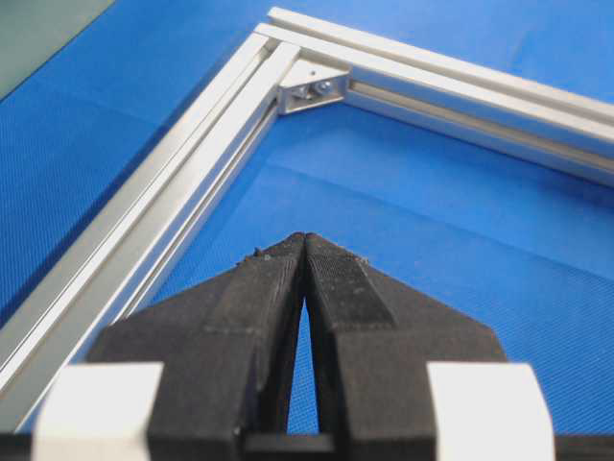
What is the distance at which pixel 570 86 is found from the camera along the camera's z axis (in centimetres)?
33.6

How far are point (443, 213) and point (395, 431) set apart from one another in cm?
22.2

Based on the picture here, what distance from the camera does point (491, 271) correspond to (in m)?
0.256

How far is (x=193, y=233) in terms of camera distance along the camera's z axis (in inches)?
10.32

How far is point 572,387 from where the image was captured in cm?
22.3

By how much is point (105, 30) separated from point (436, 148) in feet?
0.692

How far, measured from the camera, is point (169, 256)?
0.249 metres

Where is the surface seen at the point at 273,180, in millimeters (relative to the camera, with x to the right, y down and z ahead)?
(-11, -22, 288)

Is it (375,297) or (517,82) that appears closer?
(375,297)

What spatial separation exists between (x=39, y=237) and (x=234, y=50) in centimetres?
16.0

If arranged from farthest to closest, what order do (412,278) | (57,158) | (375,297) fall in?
(57,158) > (412,278) > (375,297)

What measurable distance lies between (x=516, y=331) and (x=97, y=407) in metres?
0.202

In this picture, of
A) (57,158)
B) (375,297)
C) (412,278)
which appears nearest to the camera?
(375,297)

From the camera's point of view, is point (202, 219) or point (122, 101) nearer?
point (202, 219)

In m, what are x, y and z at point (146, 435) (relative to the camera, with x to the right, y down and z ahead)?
(-0.016, 0.022, 0.064)

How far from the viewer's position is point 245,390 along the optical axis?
0.071m

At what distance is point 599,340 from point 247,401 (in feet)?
0.678

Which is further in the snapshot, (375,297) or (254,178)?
(254,178)

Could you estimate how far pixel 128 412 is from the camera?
6.7 cm

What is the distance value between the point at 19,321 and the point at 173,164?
0.090 meters

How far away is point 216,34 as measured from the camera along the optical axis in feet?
1.210

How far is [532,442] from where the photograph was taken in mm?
63

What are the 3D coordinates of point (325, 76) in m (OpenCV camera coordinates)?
(0.014, -0.074, 0.300)
